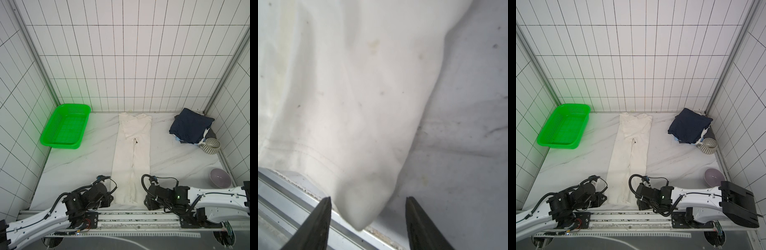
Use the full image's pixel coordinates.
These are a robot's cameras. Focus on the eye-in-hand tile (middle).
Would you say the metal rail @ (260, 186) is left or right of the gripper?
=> left
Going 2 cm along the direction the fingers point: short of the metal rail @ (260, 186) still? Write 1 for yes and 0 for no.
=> 1
